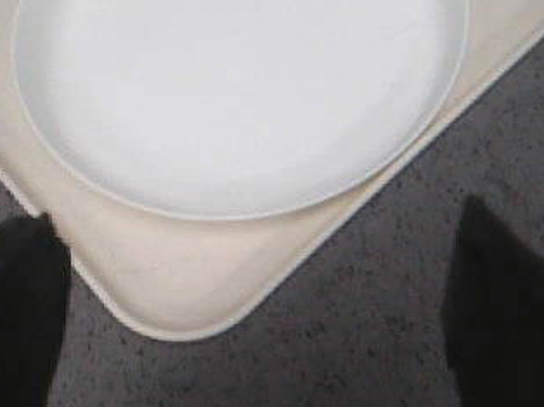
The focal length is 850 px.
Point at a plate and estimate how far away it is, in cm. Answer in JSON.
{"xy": [241, 28], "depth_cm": 35.6}
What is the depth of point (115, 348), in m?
0.299
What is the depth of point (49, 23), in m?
0.360
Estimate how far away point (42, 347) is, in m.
0.107
